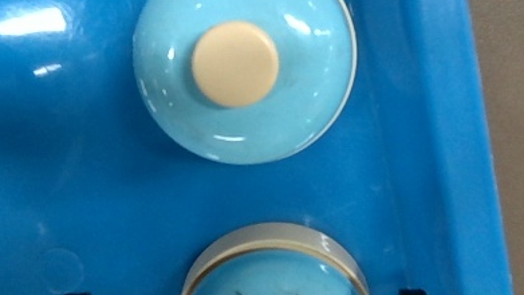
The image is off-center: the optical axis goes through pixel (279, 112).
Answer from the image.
- Report x, y, z in mm for the tan knob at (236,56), relative to the camera, with axes x right, y down, z forward.
= (-10, -12, 118)
